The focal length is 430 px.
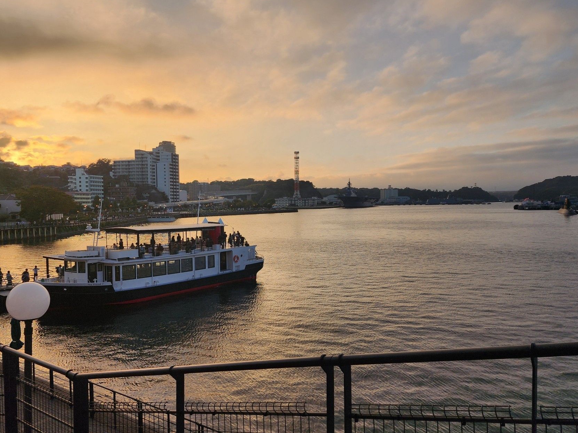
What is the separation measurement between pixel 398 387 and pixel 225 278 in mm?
21982

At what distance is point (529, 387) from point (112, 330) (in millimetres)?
20704

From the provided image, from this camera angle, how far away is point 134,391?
1573 cm

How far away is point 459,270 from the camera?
1747 inches

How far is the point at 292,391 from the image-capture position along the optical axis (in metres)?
15.7

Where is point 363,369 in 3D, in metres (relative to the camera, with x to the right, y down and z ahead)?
(3.10, 6.43, 18.03)

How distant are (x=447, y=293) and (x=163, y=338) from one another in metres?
21.7

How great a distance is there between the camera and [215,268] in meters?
35.3

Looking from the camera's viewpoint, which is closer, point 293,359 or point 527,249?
point 293,359

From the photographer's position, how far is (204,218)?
39.5 m

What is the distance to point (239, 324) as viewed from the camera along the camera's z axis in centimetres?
2575

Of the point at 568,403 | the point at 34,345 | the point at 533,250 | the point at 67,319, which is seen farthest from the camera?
the point at 533,250

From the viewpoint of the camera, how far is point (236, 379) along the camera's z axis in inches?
659

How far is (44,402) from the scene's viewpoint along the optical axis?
9903 millimetres

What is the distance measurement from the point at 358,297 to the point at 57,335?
19980 millimetres

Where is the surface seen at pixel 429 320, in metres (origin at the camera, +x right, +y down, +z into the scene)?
(8.30, 6.21, 25.77)

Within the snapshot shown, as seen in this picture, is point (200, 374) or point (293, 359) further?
point (200, 374)

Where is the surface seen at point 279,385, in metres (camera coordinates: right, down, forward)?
(-0.37, 6.44, 16.23)

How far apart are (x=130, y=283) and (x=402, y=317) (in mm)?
17668

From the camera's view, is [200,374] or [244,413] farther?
[200,374]

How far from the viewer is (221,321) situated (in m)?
26.4

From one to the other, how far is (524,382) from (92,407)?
52.0 ft

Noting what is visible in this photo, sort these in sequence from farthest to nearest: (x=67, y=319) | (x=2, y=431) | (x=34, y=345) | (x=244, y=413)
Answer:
(x=67, y=319) > (x=34, y=345) > (x=2, y=431) > (x=244, y=413)
